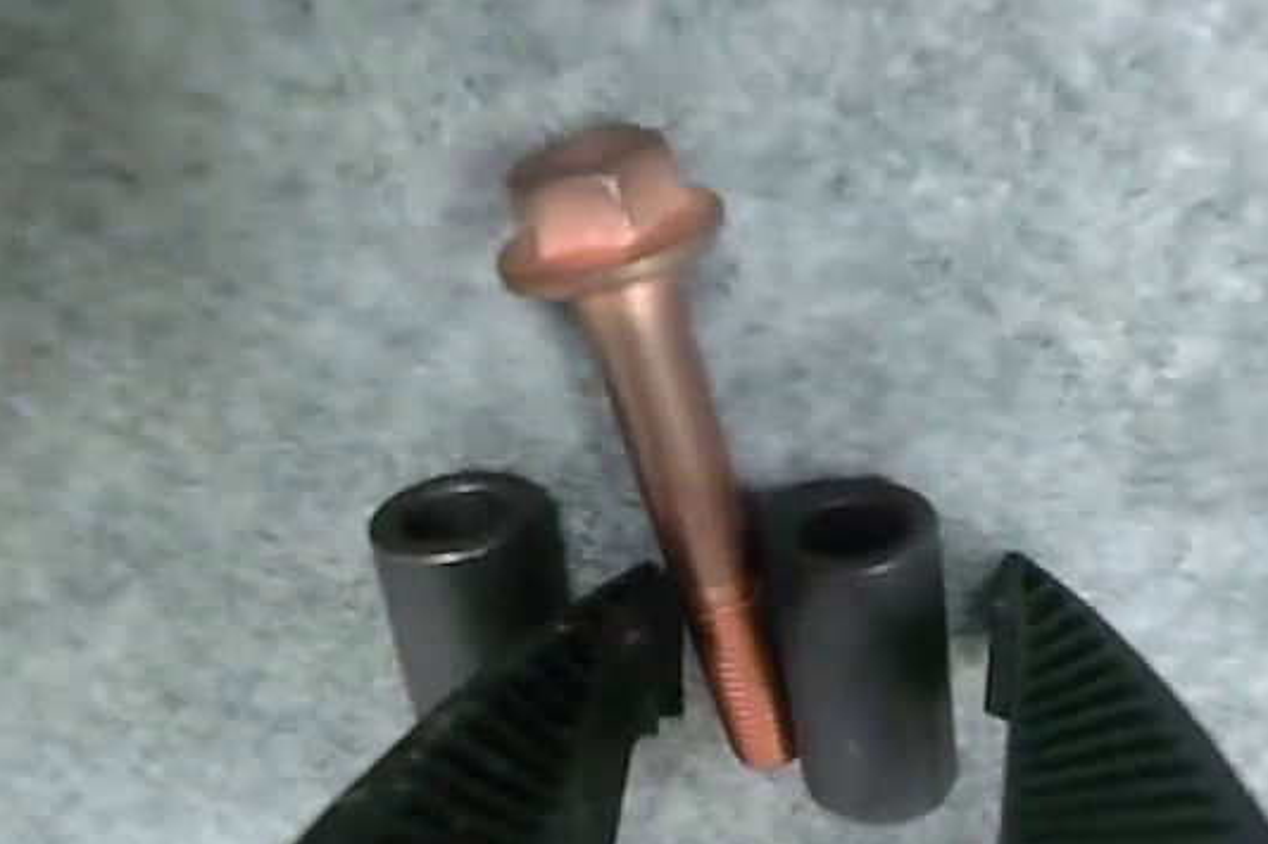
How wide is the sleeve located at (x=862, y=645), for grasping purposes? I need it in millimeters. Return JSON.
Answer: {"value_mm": 19}
